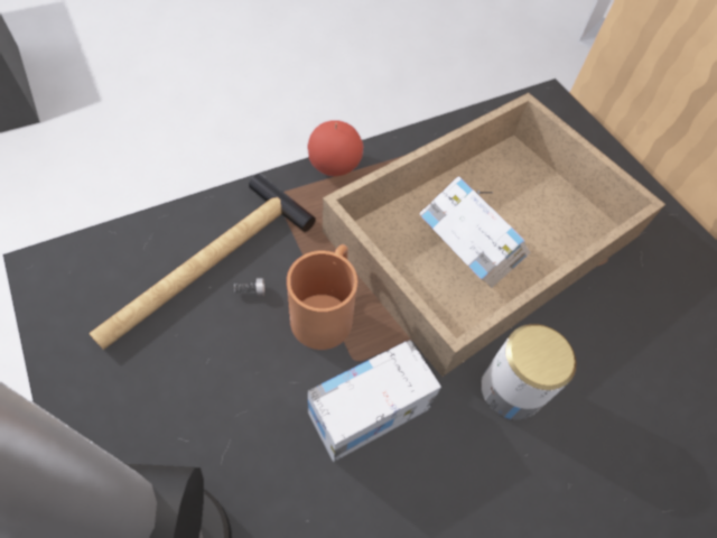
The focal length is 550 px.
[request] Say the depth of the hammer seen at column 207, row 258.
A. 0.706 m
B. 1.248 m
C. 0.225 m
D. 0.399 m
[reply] A
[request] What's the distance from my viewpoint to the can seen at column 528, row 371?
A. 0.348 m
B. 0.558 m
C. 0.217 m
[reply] B
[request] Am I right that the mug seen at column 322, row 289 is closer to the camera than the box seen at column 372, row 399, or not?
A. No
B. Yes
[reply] A
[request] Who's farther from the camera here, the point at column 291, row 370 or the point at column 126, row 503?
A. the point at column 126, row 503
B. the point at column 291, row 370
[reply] B
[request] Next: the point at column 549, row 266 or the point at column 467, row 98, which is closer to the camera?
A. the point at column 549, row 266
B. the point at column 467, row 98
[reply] A
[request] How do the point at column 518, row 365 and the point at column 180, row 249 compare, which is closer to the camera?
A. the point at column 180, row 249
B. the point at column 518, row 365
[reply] B
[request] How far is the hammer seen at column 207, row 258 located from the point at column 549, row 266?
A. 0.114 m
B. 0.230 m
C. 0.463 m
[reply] C
